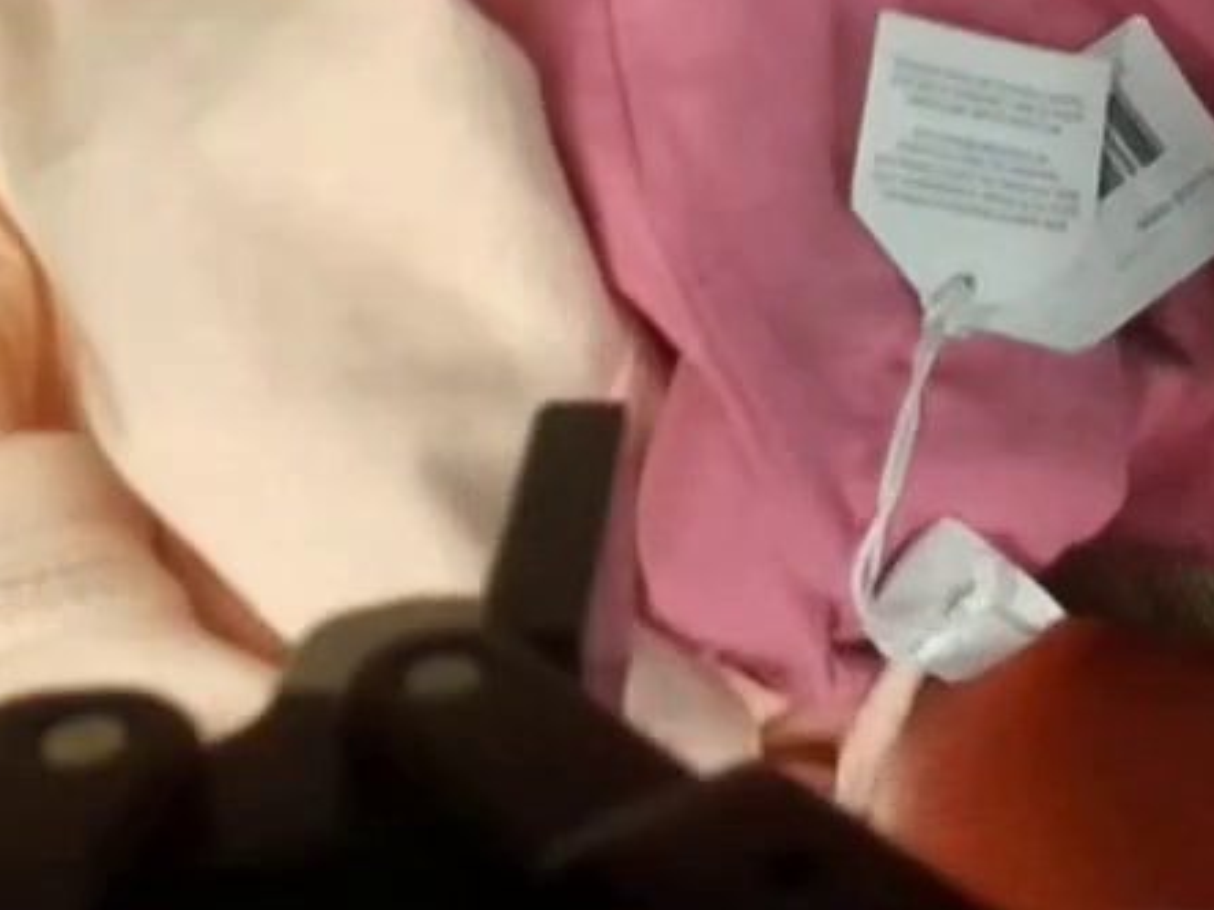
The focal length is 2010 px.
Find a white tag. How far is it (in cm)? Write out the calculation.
Location: (974, 185)
Edge pixels: (959, 280), (998, 39)
Apparent size = sqrt((998 - 959)^2 + (280 - 39)^2) = 244 px
Physical size: about 3.2 cm
Depth = focal length * physical size / apparent size = 2010 * 3.2 / 244 = 26.4 cm
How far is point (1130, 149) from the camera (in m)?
0.27
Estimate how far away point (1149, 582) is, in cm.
28.4
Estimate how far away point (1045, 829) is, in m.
0.24
